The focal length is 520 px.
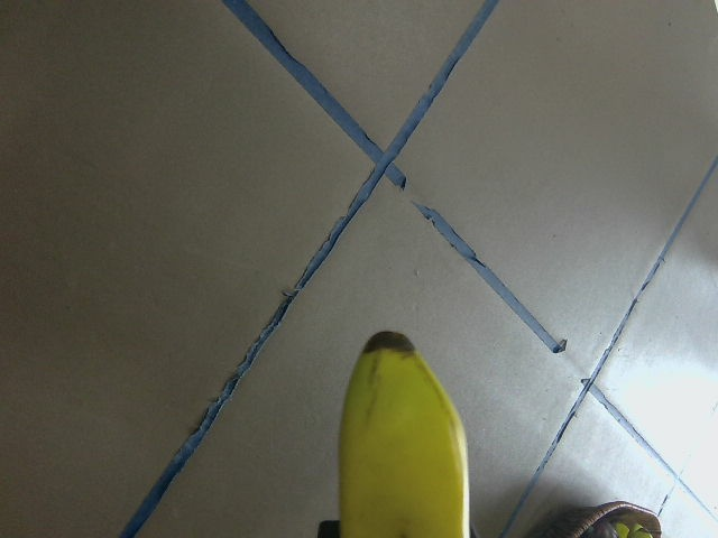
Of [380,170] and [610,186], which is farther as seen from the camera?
[610,186]

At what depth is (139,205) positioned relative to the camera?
0.274 meters

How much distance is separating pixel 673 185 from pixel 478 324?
0.322 m

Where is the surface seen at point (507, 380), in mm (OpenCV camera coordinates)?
(142, 104, 499)

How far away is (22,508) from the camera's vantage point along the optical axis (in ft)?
0.905

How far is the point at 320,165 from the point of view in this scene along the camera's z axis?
0.328 m

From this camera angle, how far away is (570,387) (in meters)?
0.567

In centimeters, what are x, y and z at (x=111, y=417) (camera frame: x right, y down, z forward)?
(-13.9, 8.2, 29.2)

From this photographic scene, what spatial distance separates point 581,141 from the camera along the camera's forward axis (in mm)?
474

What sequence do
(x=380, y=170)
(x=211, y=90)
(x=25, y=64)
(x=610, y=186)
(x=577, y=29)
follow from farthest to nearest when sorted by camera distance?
(x=610, y=186), (x=577, y=29), (x=380, y=170), (x=211, y=90), (x=25, y=64)

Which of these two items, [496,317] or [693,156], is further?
[693,156]

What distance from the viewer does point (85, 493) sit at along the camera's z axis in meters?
0.294

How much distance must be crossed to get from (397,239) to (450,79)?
0.392ft

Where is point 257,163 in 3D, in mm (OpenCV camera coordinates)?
(-59, -64, 304)

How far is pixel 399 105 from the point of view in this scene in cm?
35.2

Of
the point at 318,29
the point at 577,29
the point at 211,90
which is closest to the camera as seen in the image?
the point at 211,90

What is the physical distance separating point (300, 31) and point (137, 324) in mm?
189

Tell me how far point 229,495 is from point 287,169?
0.219m

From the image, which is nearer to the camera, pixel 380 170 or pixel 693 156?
pixel 380 170

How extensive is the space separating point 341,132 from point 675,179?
453mm

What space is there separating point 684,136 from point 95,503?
0.650 metres

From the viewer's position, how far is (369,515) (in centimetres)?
12.6

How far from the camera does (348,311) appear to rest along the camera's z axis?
369 mm
